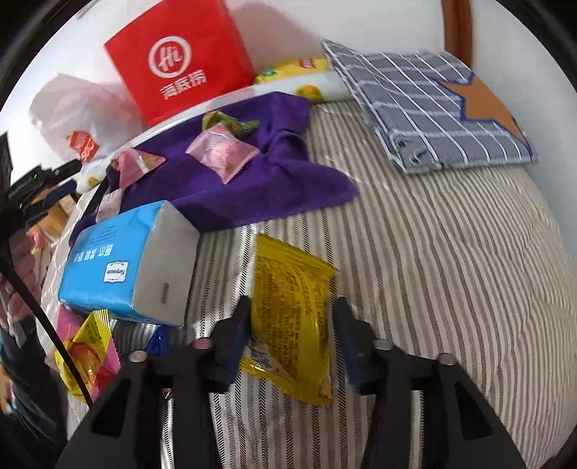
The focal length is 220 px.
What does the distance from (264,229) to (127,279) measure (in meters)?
0.11

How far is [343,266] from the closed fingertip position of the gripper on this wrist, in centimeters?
4.4

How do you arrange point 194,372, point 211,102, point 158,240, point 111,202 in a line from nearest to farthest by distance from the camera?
point 194,372
point 158,240
point 111,202
point 211,102

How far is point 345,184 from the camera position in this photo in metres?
0.18

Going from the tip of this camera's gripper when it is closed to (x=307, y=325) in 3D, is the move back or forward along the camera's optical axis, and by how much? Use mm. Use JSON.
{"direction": "back", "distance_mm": 28}

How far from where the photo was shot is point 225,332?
81mm

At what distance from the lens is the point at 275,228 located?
0.18m

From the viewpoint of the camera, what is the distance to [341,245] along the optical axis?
0.16m

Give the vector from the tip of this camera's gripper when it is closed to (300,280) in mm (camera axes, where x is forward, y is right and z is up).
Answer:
(-23, 2, 20)

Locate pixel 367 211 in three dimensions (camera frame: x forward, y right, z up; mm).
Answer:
(168, 59, 27)

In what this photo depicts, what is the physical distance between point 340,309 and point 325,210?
97 millimetres

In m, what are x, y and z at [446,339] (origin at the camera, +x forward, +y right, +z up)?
(0.105, 0.095, -0.058)

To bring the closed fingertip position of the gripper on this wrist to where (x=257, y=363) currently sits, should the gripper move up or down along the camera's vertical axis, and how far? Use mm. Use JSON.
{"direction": "down", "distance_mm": 23}

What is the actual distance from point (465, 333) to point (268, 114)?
322 millimetres

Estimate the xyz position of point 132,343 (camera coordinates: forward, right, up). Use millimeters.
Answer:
(142, -140, -86)

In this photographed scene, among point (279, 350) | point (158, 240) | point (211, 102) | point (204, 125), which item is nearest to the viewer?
point (279, 350)

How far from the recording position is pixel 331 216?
17.2 centimetres

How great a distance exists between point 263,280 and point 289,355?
0.127ft

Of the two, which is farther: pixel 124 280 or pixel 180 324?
pixel 180 324

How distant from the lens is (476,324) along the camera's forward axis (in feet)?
0.34

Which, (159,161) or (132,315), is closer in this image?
(132,315)

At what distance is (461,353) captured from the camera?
0.10 m

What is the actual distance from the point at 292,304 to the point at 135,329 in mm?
154

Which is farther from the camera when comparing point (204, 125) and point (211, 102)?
point (211, 102)

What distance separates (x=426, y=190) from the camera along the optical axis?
6.57 inches

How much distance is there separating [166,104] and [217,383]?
1.479 feet

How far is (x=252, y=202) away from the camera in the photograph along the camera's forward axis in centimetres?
16.6
